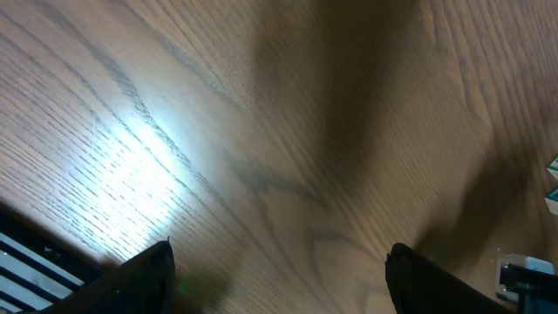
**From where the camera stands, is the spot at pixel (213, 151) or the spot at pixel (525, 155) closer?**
the spot at pixel (213, 151)

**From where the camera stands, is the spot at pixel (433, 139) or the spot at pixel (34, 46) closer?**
the spot at pixel (34, 46)

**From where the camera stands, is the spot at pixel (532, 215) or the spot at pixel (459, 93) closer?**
the spot at pixel (459, 93)

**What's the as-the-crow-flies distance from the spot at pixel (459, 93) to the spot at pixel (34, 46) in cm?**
around 38.5 cm

